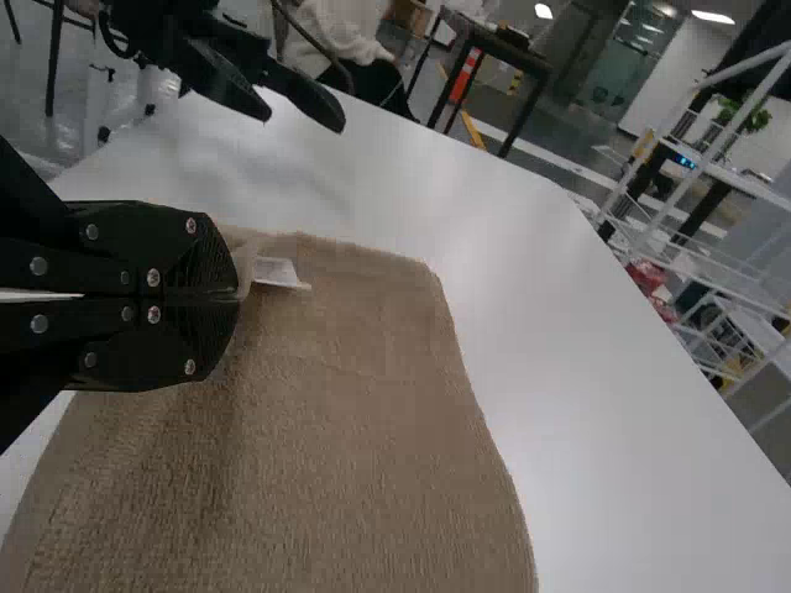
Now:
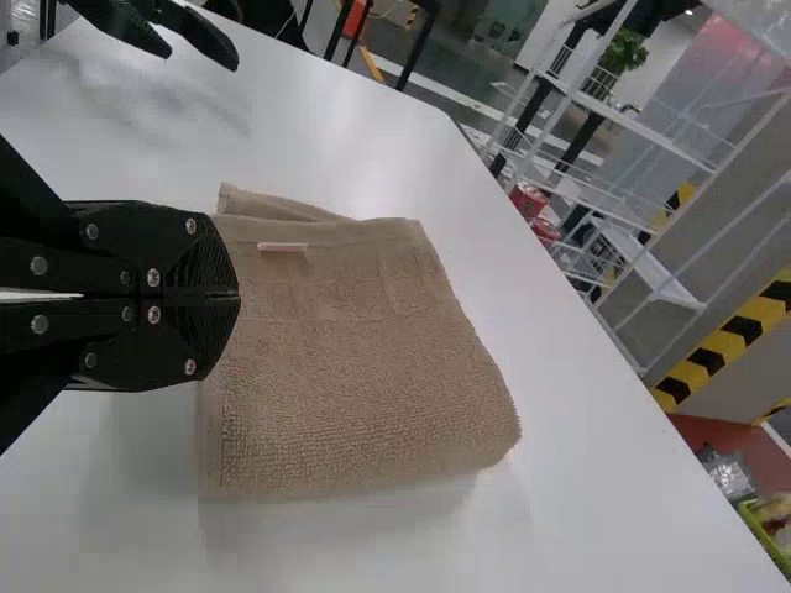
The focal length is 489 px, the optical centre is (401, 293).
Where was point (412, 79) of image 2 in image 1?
[514, 145]
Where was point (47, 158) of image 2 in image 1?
hidden
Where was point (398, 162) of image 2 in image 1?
[512, 245]
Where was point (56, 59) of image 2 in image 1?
[155, 132]
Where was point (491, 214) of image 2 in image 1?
[624, 312]
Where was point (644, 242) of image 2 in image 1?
[781, 329]
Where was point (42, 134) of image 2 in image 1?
hidden
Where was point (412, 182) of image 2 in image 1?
[528, 270]
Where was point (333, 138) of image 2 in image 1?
[439, 217]
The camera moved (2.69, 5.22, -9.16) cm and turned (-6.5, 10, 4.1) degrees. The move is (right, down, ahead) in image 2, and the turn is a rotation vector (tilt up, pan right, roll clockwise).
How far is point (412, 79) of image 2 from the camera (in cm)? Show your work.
Same point in image 1: (514, 145)
Lens distortion: small
With the camera's turn undone = (514, 145) rotated by (6.5, -10, -4.1) degrees = (417, 81)
Shift in x = 417 - 412 = 5 px, too small to triangulate
Depth by eye ≈ 533.5 cm
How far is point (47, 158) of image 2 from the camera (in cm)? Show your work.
Same point in image 1: hidden, so can't triangulate
Depth by eye ≈ 35.1 cm
